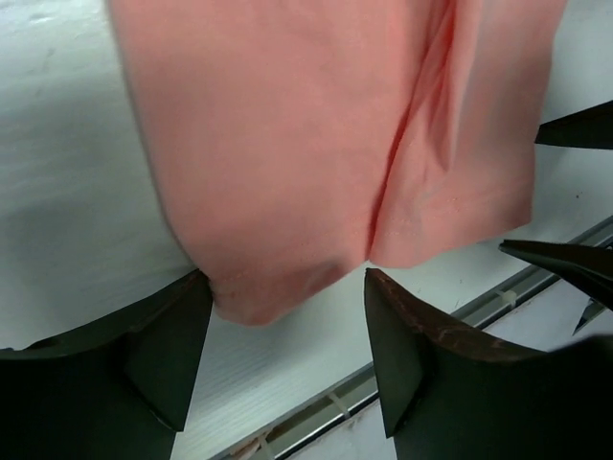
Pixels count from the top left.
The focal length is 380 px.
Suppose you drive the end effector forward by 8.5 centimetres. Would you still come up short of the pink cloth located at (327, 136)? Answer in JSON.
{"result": false}
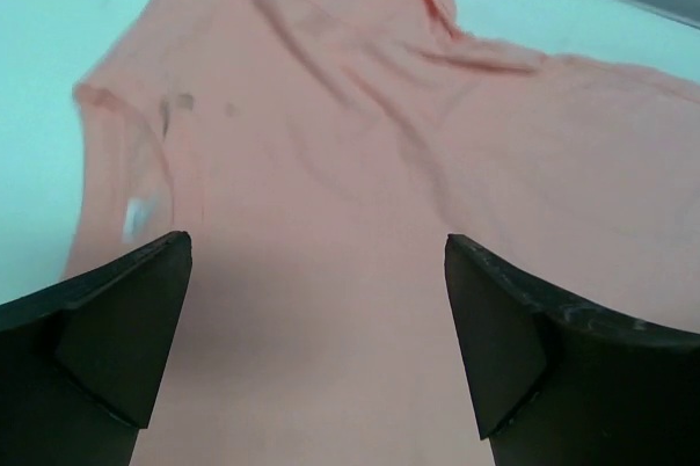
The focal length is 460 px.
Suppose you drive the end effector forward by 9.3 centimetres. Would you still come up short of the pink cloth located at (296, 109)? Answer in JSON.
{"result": true}
